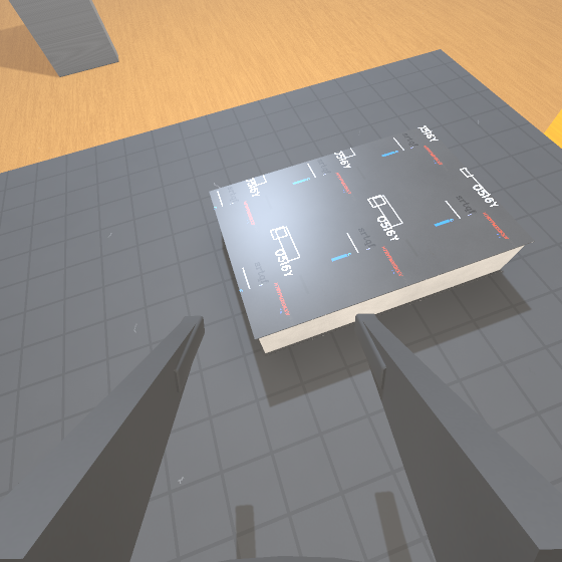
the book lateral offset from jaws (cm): right 5.2
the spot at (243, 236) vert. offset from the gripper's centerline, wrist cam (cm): up 1.6
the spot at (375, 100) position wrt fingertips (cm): right 10.1, up 11.9 and forward 25.2
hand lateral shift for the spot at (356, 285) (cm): right 4.5
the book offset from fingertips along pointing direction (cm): 8.0
